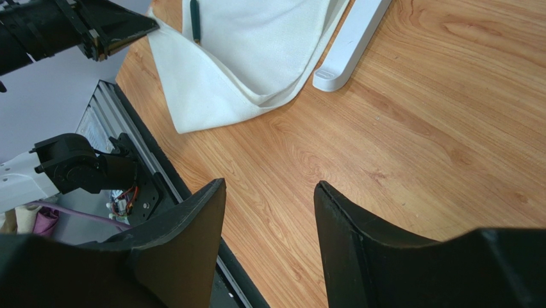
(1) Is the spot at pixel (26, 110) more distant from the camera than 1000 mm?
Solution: No.
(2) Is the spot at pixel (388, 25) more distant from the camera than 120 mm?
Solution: Yes.
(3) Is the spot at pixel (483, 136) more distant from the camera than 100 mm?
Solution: Yes.
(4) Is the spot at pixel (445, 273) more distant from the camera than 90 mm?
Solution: No.
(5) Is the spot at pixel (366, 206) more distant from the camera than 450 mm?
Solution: No.
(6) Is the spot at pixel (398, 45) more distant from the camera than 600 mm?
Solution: No.
